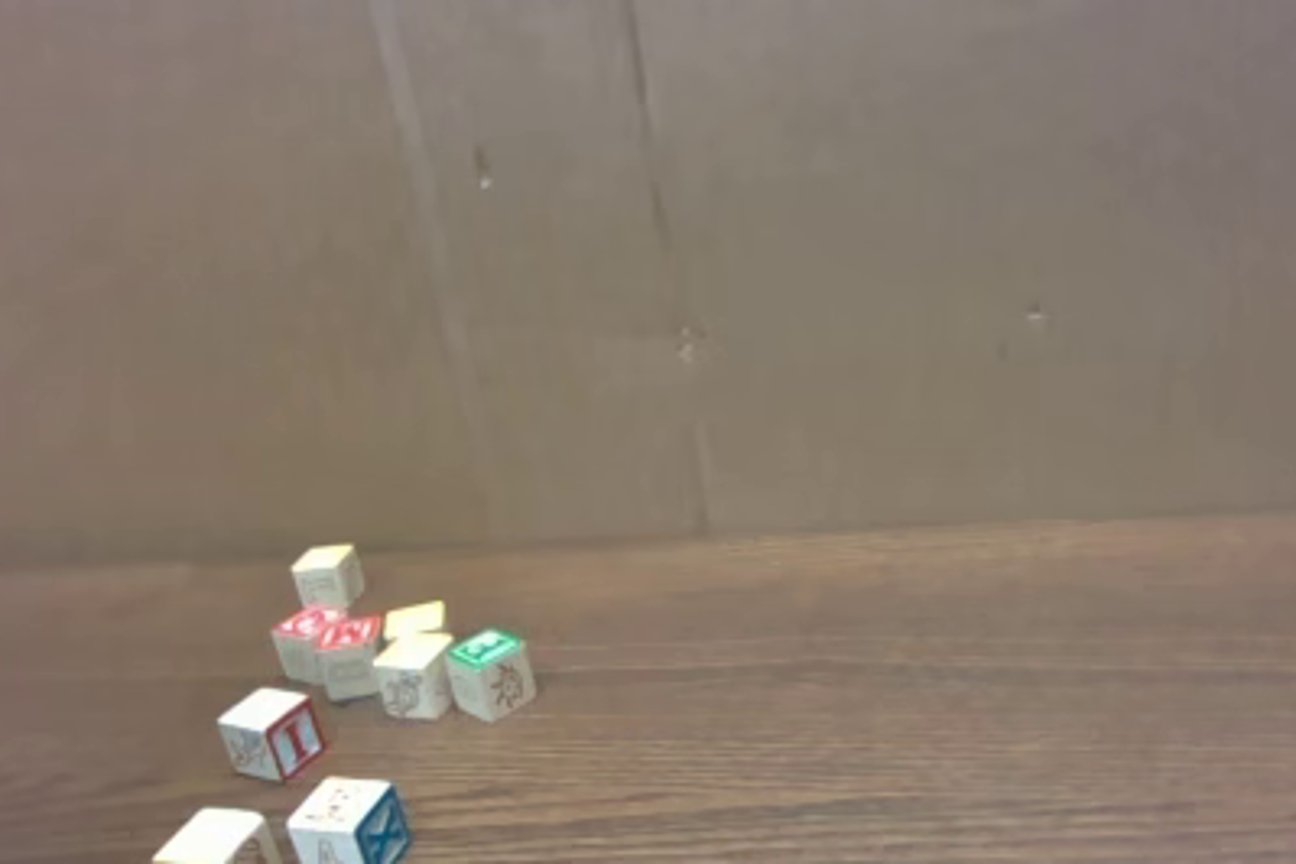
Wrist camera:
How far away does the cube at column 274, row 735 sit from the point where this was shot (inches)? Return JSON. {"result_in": 18.5}
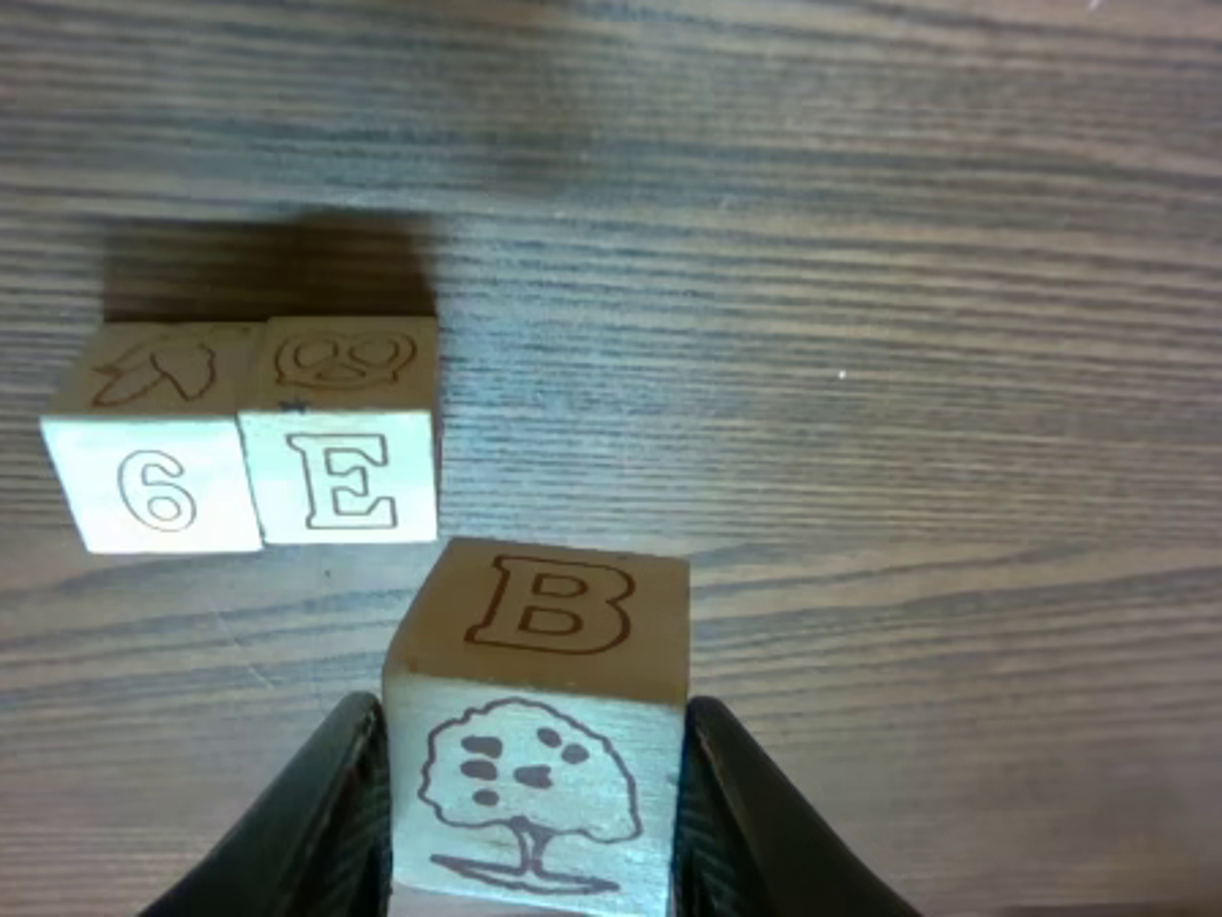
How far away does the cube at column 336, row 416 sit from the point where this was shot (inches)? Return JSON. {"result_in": 5.4}
